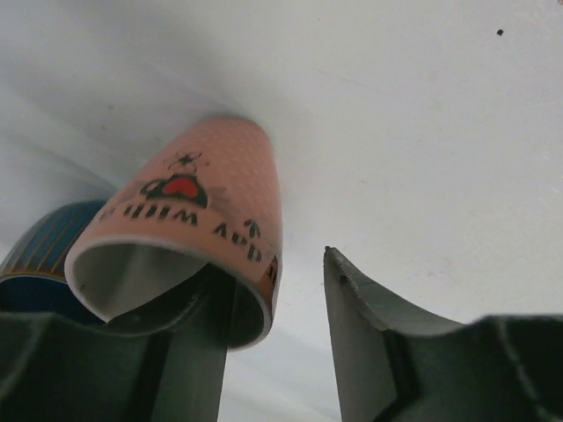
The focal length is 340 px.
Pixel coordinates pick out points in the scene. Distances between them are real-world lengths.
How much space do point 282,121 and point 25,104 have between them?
0.429 feet

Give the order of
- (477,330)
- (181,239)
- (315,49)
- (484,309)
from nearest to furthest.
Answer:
(477,330)
(181,239)
(315,49)
(484,309)

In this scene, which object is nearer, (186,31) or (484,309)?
(186,31)

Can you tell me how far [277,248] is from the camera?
0.116m

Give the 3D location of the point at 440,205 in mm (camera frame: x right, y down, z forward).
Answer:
(82, -5, 180)

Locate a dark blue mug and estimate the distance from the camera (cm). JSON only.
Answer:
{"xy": [44, 246], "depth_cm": 16.5}

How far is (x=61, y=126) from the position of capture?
17.8cm

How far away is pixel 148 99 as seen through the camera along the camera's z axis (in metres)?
0.163

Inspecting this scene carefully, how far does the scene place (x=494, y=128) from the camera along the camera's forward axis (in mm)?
152

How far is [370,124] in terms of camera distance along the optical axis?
158mm

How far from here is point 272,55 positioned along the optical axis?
0.474ft

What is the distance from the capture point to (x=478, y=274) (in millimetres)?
208

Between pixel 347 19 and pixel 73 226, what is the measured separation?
163 millimetres

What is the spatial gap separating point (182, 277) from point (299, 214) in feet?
0.256

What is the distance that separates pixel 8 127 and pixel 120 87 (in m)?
0.075

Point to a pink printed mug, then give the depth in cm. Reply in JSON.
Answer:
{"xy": [203, 193], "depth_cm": 10.1}

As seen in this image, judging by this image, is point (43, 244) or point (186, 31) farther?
point (43, 244)

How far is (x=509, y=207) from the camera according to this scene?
0.176 meters

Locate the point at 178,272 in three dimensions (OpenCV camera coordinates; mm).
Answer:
(-44, 24, 141)
